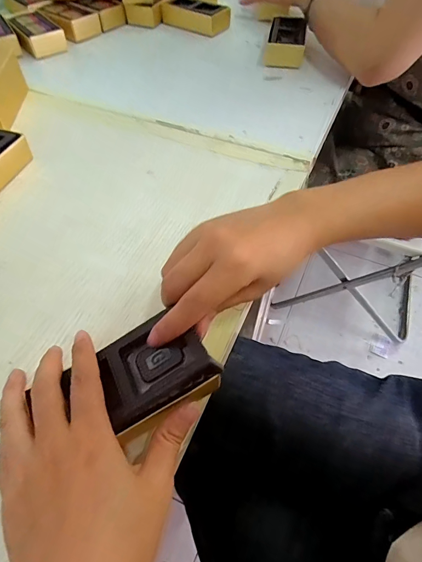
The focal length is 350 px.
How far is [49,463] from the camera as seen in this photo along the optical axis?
0.181 meters

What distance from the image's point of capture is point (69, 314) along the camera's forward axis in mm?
295

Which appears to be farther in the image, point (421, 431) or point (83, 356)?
point (421, 431)

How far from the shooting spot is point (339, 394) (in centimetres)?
36.8

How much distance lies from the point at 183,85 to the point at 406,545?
2.240ft

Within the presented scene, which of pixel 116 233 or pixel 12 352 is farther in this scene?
pixel 116 233

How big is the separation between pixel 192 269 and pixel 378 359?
3.217 feet

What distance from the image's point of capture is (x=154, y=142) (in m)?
0.426

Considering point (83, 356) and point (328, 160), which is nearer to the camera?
point (83, 356)

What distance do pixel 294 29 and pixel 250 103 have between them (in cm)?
12.3

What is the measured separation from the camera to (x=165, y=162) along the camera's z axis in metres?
0.404

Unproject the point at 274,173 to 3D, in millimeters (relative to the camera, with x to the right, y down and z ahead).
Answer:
(71, -120, 388)

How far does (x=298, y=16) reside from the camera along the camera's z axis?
1.902ft

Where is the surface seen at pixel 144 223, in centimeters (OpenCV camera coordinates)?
(-6.7, -5.9, 35.6)

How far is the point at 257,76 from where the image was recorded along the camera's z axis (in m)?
0.523

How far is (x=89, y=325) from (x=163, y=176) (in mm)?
192

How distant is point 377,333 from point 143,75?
3.048 feet

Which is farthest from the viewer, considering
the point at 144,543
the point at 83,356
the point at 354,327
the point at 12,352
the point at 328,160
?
the point at 354,327

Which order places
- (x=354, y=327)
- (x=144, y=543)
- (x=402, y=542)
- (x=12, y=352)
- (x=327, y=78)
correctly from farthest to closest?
1. (x=354, y=327)
2. (x=327, y=78)
3. (x=402, y=542)
4. (x=12, y=352)
5. (x=144, y=543)

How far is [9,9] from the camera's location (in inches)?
26.10

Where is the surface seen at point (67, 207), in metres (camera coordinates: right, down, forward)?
(-0.156, -0.080, 0.379)

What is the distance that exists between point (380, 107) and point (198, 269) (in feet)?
2.099

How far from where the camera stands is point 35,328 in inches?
11.31
